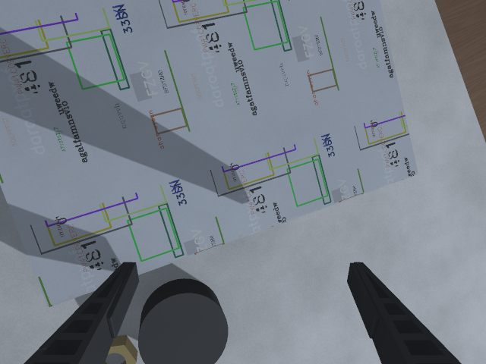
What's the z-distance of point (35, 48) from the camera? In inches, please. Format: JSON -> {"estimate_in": 5.0}
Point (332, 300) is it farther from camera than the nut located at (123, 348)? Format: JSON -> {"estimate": true}
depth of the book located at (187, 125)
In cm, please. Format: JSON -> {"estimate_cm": 14.1}
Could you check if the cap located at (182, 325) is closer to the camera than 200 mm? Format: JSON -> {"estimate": true}
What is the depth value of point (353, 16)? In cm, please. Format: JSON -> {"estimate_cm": 15.7}
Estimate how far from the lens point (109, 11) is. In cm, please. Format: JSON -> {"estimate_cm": 13.1}
